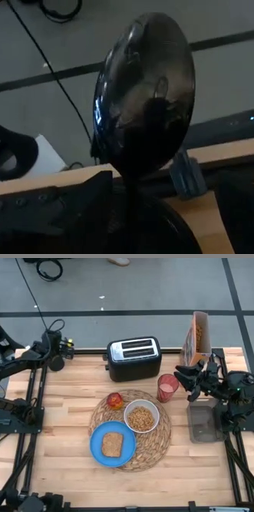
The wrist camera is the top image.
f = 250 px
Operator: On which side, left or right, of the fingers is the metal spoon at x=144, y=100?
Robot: left
